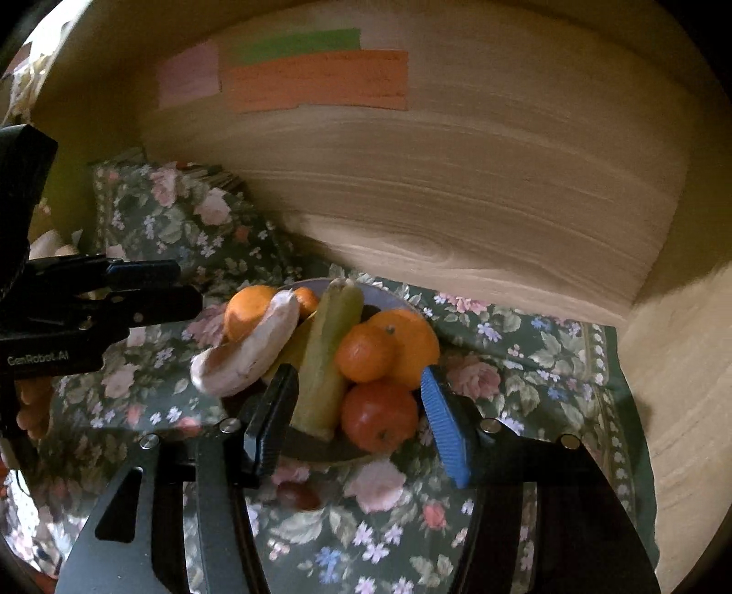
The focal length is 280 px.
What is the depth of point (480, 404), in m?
0.21
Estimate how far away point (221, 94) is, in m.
0.26
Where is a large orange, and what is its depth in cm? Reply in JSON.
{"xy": [406, 337], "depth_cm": 19.5}
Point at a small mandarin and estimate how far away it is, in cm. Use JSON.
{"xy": [364, 352], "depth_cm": 16.7}
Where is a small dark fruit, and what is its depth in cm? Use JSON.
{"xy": [298, 495], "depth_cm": 15.1}
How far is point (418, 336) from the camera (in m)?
0.20
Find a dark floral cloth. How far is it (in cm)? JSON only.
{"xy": [504, 366], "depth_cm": 24.4}
